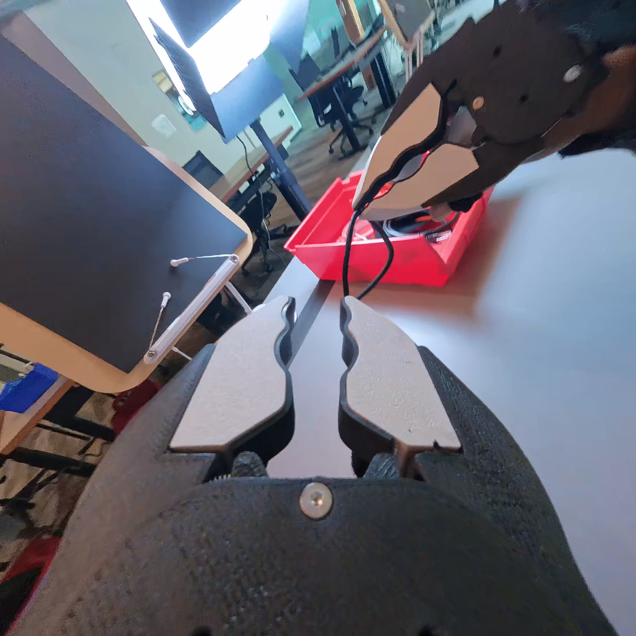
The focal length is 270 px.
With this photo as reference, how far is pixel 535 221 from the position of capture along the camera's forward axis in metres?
0.367

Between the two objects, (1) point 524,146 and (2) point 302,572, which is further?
(1) point 524,146

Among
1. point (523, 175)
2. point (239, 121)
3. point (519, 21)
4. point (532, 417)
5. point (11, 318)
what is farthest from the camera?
point (239, 121)

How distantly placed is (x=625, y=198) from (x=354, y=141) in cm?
327.5

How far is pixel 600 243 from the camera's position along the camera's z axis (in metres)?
0.302

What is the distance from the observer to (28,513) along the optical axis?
186.0 centimetres

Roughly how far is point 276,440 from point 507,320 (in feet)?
1.078

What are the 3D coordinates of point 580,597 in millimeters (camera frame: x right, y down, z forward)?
(42, 44, 42)

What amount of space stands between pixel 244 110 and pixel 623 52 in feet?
1.991

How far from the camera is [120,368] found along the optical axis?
37.1 centimetres

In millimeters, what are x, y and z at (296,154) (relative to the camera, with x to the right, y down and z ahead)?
(-391, -2953, 4811)

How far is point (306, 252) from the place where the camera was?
1.587 ft

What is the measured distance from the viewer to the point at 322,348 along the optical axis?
43.9 cm

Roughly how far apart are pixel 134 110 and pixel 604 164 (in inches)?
207.56

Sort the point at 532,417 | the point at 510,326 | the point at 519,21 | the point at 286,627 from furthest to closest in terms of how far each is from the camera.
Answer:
1. the point at 510,326
2. the point at 532,417
3. the point at 519,21
4. the point at 286,627

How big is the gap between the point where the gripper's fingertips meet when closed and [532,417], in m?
0.239

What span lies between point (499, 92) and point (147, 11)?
0.416 m

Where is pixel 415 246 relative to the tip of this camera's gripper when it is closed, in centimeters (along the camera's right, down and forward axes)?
(12.0, -7.9, 18.5)

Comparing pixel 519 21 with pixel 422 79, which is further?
pixel 422 79

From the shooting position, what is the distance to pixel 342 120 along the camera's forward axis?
115.52 inches

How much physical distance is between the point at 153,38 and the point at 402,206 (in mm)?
436

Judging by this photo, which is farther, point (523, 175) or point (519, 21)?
point (523, 175)

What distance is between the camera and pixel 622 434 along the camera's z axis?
0.206 m

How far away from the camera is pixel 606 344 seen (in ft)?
0.804

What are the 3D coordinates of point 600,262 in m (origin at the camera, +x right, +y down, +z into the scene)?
(0.307, -0.060, 0.290)

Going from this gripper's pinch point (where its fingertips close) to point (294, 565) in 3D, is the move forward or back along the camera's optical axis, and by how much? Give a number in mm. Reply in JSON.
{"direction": "back", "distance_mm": 102}

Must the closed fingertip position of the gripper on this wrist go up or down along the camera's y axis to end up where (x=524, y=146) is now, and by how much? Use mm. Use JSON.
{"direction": "up", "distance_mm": 94}
